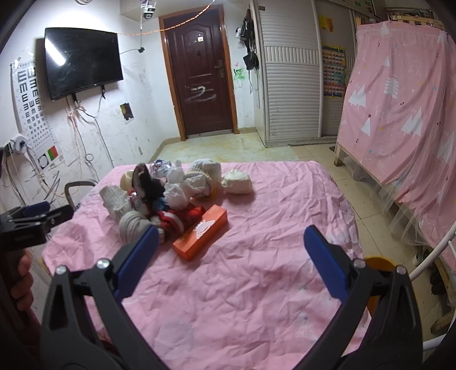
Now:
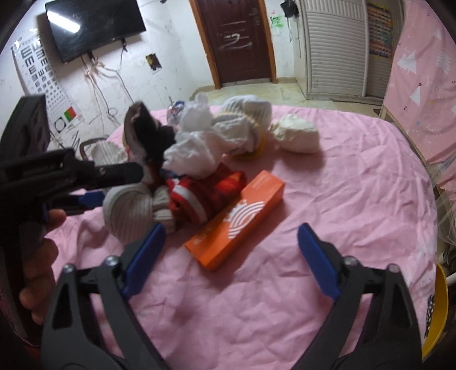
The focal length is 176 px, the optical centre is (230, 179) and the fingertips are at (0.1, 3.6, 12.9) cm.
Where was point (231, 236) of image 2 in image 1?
[198, 237]
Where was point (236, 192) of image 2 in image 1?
[199, 216]
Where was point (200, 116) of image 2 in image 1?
[178, 174]
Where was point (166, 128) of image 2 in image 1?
[156, 180]
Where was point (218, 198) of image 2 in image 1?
[190, 219]
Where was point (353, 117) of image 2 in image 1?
[281, 165]
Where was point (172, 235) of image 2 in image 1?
[162, 244]
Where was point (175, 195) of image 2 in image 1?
[166, 217]
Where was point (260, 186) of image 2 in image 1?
[213, 213]
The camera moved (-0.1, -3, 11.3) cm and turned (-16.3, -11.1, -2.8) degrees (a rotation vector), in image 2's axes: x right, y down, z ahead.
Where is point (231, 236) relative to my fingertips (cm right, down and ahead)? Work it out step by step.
Same point in image 1: (198, 237)
Lens distortion: small
With the camera's turn undone = (198, 237) rotated by (16.3, 11.1, 2.8) degrees = (232, 184)
Shift in y = 184 − 236 = -52 px
Pixels from centre = 184 − 179 = 5 px
Depth = (focal length × move down − pixels from centre × move ahead) ÷ shift = (176 × (-3) − 5 × 11.3) ÷ (-52) = (-528 − 56.5) ÷ (-52) = -584.5 ÷ (-52) = 11.2 cm
Right of the camera ≈ 0.0 cm
Down from the camera ≈ 3.8 cm
Offset = (right, down, depth) − fingertips = (0.0, 3.8, 11.2) − (0.1, 3.6, 12.9) = (-0.1, 0.2, -1.7) cm
Between the fingers? yes
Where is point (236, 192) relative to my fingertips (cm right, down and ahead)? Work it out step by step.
Same point in image 1: (199, 216)
Lens distortion: small
With the camera's turn undone = (199, 216) rotated by (16.3, 11.1, 2.8) degrees = (233, 164)
Shift in y = 164 − 192 = -28 px
Pixels from centre = 164 − 179 = -15 px
Depth = (focal length × move down − pixels from centre × move ahead) ÷ shift = (176 × (-3) − (-15) × 11.3) ÷ (-28) = (-528 − (-169.5)) ÷ (-28) = -358.5 ÷ (-28) = 12.8 cm
Right of the camera = (x − centre x) × depth ÷ focal length = (236 − 230) × 12.8 ÷ 176 = 0.4 cm
Down from the camera = (y − centre y) × depth ÷ focal length = (192 − 179) × 12.8 ÷ 176 = 0.9 cm
Offset = (right, down, depth) − fingertips = (0.4, 0.9, 12.8) − (0.1, 3.6, 12.9) = (0.3, -2.7, -0.1) cm
Between the fingers? no
